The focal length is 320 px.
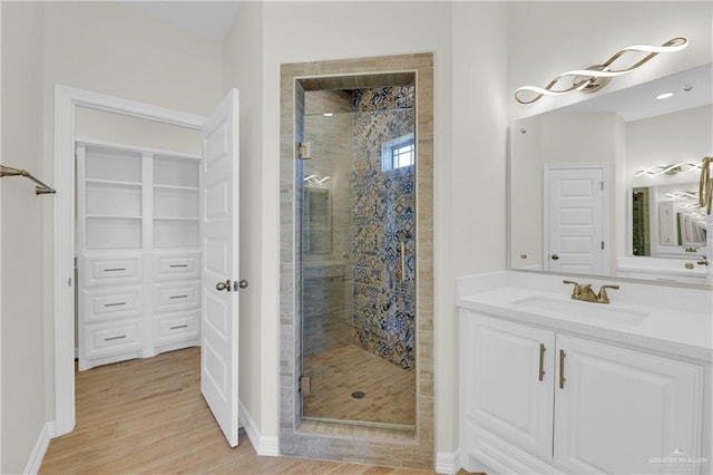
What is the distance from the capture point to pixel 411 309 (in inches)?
97.0

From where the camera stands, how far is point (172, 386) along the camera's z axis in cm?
266

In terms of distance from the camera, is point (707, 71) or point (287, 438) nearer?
point (707, 71)

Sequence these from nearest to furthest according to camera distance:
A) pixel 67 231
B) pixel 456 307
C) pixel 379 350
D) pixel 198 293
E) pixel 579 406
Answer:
pixel 579 406
pixel 456 307
pixel 67 231
pixel 379 350
pixel 198 293

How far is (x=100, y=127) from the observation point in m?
3.06

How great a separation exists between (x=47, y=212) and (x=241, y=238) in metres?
1.13

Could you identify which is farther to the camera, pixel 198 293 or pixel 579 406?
pixel 198 293

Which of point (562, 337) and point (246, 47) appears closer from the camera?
point (562, 337)

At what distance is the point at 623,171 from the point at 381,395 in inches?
80.2

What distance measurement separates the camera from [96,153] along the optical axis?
3162 millimetres

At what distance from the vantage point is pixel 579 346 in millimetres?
1307

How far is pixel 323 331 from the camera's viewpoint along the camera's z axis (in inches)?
93.7

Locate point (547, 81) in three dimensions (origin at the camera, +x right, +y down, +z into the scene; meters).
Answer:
(1.12, -0.91, 1.89)

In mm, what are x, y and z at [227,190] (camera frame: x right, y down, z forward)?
(-772, -284, 1926)

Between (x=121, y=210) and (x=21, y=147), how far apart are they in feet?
6.09

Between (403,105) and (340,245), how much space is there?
1117mm

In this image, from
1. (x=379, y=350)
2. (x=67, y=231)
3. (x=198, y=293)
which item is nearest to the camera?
(x=67, y=231)

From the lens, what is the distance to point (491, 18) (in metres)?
1.88

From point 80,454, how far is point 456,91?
2.90 meters

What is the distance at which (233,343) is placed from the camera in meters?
1.84

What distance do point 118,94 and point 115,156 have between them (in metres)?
1.34

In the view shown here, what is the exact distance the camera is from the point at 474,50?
1.77 metres

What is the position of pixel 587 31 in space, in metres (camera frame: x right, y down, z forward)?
(1.25, -1.11, 1.74)
